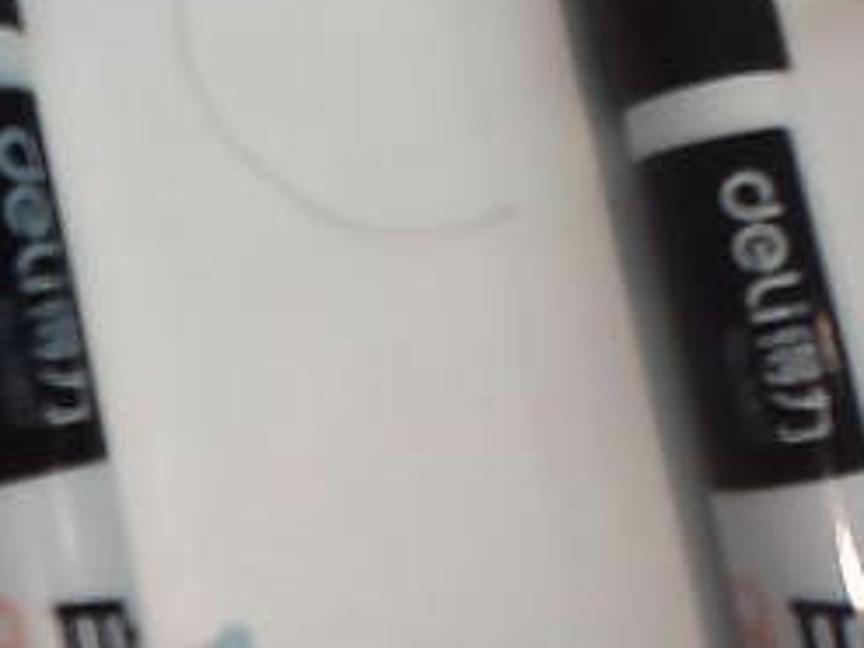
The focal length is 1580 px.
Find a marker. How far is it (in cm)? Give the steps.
Location: (669, 1)
Edge pixels: (688, 388), (845, 351)
Apparent size = √((845 − 688)² + (388 − 351)²) = 161 px
True size ≈ 1.2 cm
Distance from the camera = focal length × true size / apparent size = 1580 × 1.2 / 161 = 11.8 cm
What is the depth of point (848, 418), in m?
0.124
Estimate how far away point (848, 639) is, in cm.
12.1
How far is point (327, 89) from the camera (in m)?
0.134
